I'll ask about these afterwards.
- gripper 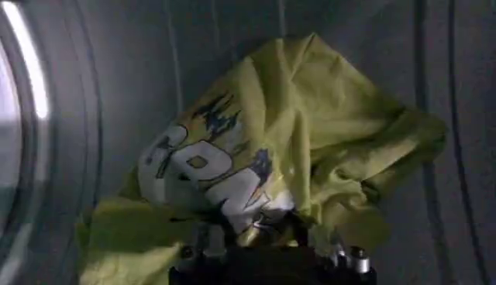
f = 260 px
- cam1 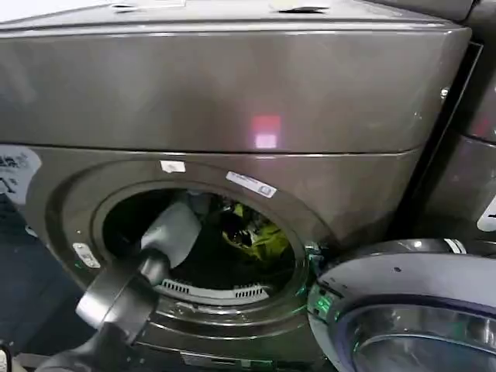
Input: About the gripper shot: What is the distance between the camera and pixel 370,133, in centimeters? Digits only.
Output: 20.2
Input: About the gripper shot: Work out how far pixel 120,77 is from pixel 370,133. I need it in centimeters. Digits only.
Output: 21.1
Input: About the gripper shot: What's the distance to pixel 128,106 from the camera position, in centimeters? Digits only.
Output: 22.0
